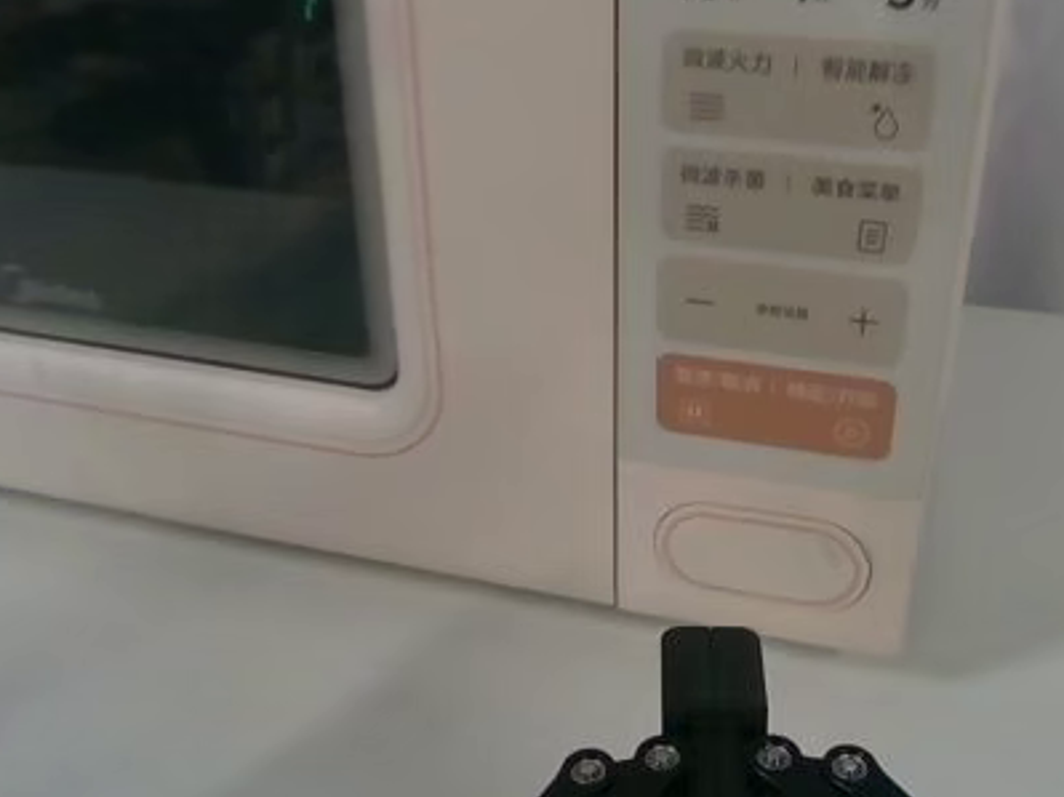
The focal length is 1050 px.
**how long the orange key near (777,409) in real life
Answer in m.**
0.059 m.

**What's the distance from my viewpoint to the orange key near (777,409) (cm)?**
26.4 cm.

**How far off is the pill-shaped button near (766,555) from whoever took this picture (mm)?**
284 mm.

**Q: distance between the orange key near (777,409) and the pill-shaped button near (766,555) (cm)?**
4.6 cm.

